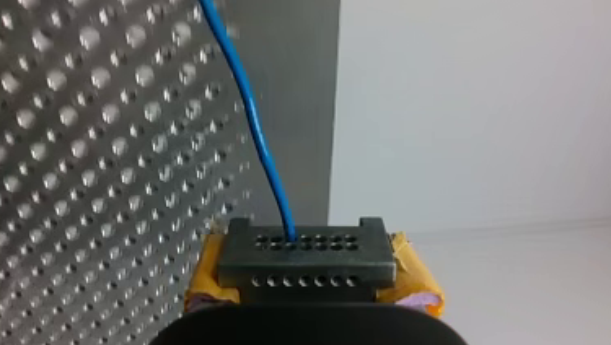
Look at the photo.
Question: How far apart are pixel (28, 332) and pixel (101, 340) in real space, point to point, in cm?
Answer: Straight line: 4.9 centimeters.

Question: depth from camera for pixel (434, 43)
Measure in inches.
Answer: 33.5 inches from the camera.

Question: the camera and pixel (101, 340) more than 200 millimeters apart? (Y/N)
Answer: Y

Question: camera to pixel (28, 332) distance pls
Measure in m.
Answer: About 0.337 meters.

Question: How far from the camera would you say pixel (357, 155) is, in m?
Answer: Close to 1.012 meters.

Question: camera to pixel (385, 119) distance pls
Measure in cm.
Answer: Around 96.7 centimeters.

